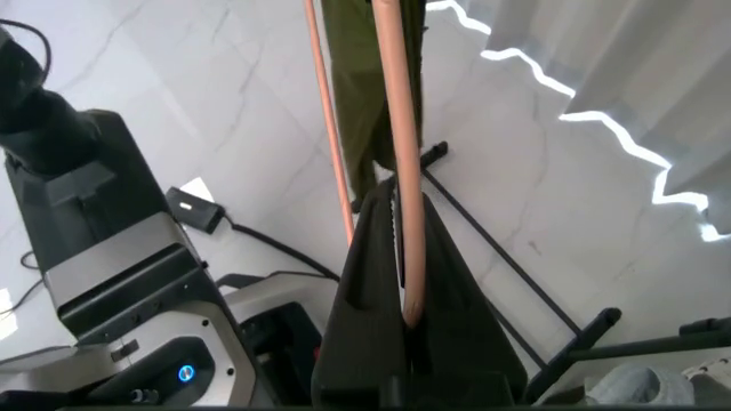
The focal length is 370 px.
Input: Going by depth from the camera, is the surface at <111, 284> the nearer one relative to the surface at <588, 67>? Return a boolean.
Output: True
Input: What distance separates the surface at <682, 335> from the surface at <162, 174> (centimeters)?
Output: 150.1cm
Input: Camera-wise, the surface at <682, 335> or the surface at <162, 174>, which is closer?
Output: The surface at <682, 335>
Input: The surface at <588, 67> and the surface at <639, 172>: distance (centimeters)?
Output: 39.6cm
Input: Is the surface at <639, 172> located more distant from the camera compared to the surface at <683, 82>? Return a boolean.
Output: True
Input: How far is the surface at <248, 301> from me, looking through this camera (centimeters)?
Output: 87.8cm
